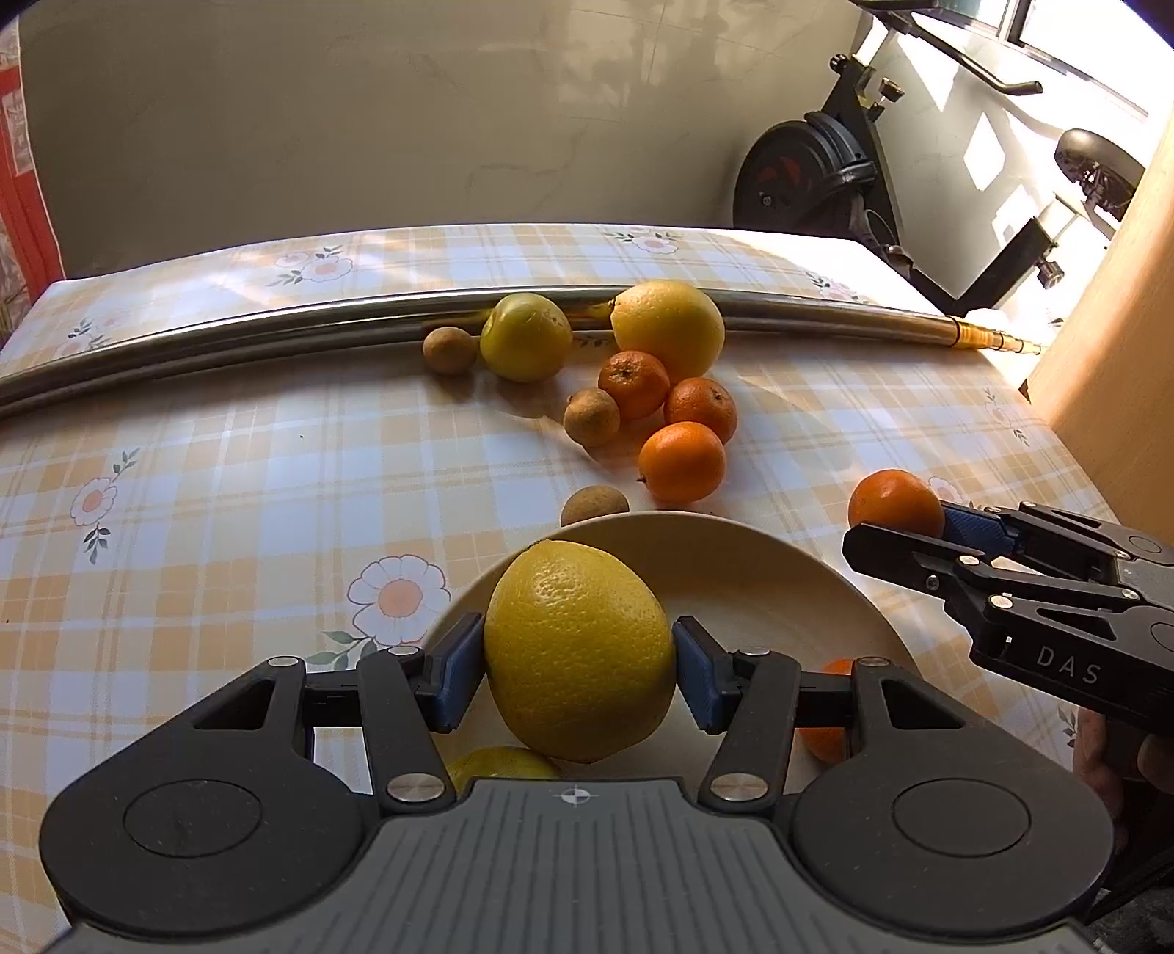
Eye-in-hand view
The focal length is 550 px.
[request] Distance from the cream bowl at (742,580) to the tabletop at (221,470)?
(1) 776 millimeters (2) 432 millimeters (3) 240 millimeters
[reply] 3
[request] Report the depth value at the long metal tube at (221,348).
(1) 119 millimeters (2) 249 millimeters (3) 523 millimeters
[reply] 2
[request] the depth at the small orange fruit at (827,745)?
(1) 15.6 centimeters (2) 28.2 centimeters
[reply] 1
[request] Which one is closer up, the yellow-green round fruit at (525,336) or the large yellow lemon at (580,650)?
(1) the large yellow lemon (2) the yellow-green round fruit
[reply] 1
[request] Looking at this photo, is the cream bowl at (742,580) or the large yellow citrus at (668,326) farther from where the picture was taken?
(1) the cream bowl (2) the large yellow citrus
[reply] 2
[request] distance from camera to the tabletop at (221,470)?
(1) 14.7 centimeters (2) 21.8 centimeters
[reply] 2
